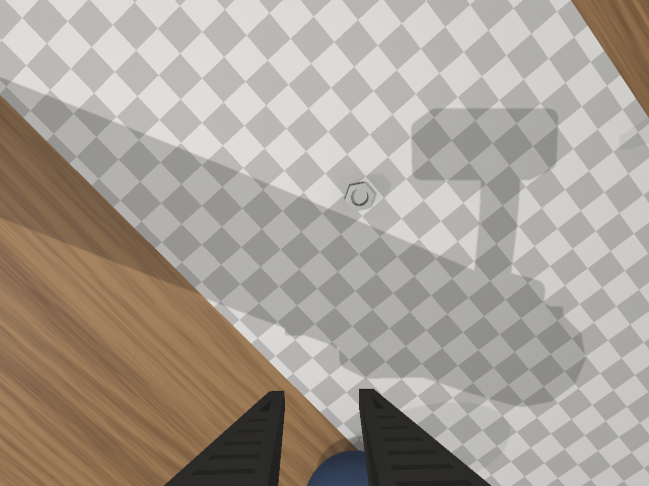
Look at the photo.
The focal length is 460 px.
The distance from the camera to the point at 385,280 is 0.241 meters.
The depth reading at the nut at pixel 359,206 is 0.225 meters.
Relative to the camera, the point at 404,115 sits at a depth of 0.221 meters.
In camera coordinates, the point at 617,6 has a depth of 0.212 meters.
